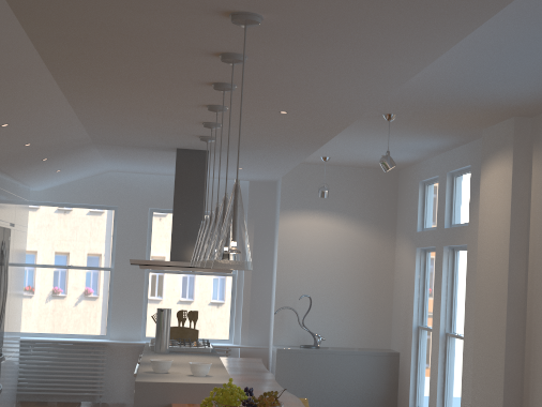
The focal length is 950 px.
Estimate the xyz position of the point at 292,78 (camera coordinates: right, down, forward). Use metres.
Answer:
(0.12, -0.64, 4.89)

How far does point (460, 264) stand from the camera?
8430mm

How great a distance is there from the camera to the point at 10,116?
603 cm

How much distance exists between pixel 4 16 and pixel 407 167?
667 centimetres

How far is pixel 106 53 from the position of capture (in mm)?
4581

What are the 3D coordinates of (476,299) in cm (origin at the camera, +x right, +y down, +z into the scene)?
(157, 74, 718)

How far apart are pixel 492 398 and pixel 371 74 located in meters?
3.07

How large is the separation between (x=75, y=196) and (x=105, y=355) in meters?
1.76

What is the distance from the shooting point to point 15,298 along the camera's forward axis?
31.2 feet

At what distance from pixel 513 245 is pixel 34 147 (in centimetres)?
370

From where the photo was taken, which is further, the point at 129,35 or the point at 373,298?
the point at 373,298

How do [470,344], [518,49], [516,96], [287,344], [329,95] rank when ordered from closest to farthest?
[518,49], [329,95], [516,96], [470,344], [287,344]

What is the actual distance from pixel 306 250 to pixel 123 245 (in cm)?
204

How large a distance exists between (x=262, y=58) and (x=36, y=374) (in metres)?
6.88

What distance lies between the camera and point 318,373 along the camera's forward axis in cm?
983

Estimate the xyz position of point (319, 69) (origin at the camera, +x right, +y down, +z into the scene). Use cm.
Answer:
(24, -65, 462)

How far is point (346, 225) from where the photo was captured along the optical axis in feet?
34.1

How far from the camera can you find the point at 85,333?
10658mm

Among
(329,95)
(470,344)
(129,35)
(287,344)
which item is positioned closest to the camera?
(129,35)

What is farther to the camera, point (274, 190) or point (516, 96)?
point (274, 190)

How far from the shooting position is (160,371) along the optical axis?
6.27 meters

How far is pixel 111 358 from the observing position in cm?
1057

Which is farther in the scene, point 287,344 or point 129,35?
point 287,344
